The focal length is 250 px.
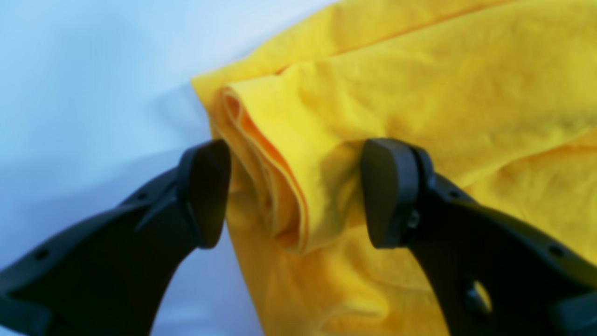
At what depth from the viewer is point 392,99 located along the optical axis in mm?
108

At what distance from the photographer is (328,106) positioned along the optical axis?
0.108 meters

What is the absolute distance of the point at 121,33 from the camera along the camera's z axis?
11.8 centimetres

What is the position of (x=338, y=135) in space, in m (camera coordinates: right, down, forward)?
(0.015, -0.015, 0.110)

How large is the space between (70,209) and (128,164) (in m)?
0.050

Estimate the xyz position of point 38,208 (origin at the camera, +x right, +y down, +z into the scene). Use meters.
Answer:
(-0.155, 0.022, 0.145)

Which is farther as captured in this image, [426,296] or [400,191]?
[426,296]

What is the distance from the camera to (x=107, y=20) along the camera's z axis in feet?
0.385

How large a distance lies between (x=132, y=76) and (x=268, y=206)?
3.59 inches

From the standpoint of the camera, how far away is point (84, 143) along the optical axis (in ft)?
0.433

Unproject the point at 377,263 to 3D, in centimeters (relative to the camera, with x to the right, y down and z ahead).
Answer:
(3.4, 4.4, 11.8)

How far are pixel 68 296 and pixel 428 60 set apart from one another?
0.442 ft

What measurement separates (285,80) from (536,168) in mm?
121

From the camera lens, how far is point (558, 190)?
0.373ft

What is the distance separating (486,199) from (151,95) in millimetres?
167

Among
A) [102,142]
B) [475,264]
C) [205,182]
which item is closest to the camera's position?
[475,264]

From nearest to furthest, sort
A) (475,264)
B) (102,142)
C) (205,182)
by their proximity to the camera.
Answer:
(475,264)
(205,182)
(102,142)

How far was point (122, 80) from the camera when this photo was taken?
12.2cm

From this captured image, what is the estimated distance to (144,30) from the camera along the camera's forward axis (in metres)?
0.117

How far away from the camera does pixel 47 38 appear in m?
0.123

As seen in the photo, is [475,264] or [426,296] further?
[426,296]
